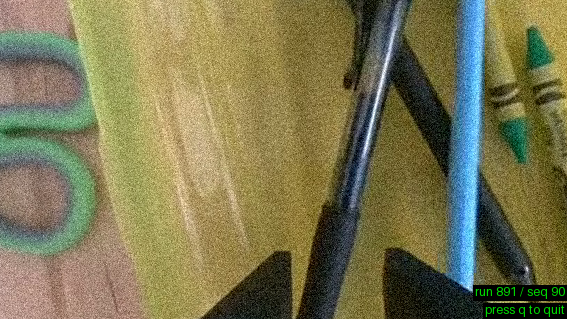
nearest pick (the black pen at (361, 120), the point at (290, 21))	the black pen at (361, 120)
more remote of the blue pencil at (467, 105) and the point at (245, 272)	the point at (245, 272)
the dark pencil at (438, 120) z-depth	13.6 cm
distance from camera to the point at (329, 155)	14.8 cm
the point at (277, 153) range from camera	15.0 cm
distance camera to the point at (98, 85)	15.4 cm
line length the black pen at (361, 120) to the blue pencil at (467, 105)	3.0 cm
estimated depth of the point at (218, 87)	15.3 cm
